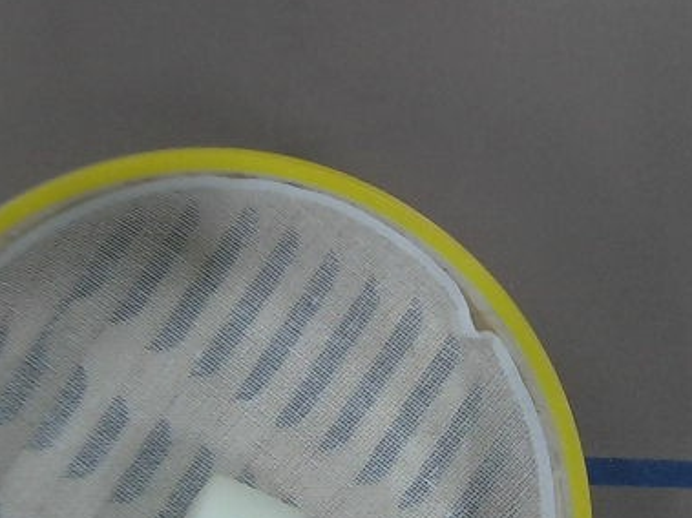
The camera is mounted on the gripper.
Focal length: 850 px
**How much is the distance from the spot at pixel (490, 438) to the spot at pixel (519, 301) (cm)?**
Approx. 5.7 centimetres

**How far into the scene is the spot at pixel (382, 323), counting from the camera (cm)?**
Approx. 26.7 centimetres

**The spot at pixel (499, 79) from the spot at pixel (139, 135), distance (cm)?**
Approx. 12.7 centimetres

**How far are the spot at pixel (336, 296) and the spot at pixel (201, 321) from each other (cm)?**
Approx. 4.3 centimetres

**What's the distance to the spot at pixel (490, 438) from the camera position (cm)?**
Approx. 25.9 centimetres

**How far into the scene is the spot at pixel (336, 296), counting from the camera (cm)?**
Approx. 26.7 centimetres

